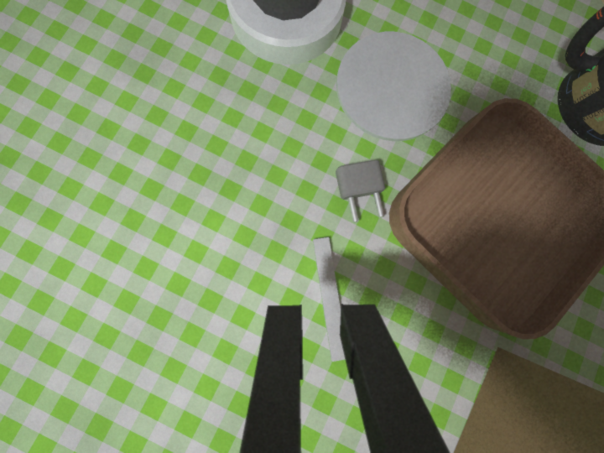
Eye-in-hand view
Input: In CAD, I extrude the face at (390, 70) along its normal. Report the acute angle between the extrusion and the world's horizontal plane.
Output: 90 deg.
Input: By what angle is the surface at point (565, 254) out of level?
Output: 0 deg.
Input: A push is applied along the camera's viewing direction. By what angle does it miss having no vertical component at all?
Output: 83 deg.
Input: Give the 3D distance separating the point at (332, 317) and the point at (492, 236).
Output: 13.3 cm.
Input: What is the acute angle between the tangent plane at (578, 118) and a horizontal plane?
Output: 87 deg.
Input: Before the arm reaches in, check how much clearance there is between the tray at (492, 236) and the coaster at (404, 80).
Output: 1.6 cm.
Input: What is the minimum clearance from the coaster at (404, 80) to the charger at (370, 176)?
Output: 2.2 cm.
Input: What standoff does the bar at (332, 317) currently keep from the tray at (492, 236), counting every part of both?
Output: 4.7 cm.
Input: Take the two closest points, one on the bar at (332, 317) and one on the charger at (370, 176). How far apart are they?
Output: 2.0 cm.
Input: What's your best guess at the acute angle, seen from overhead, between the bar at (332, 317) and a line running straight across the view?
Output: 81 deg.
